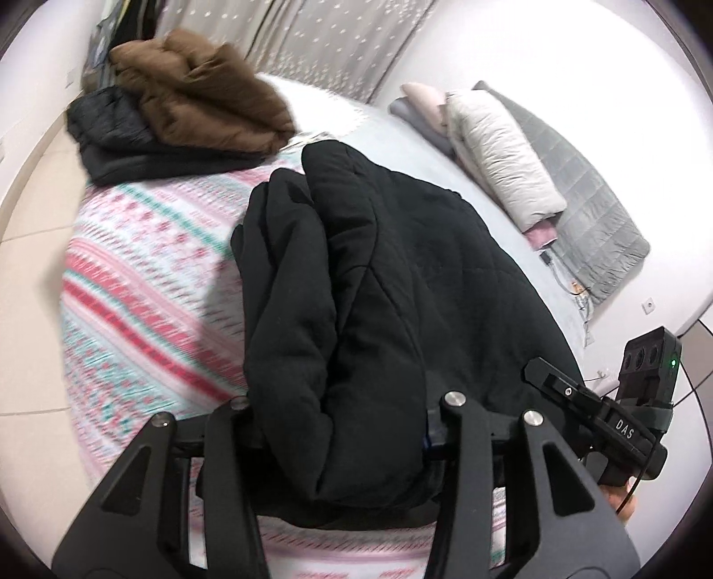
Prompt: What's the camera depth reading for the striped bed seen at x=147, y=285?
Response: Looks like 0.198 metres.

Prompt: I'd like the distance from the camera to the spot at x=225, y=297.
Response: It's roughly 0.233 metres from the lens.

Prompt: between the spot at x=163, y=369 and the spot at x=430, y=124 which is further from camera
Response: It's the spot at x=430, y=124.

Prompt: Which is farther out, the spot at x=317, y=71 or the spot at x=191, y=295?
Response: That's the spot at x=317, y=71.

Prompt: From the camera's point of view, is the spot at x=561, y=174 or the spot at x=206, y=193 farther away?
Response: The more distant is the spot at x=561, y=174.

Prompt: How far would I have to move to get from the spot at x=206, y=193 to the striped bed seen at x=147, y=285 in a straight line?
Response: About 0.166 metres apart.

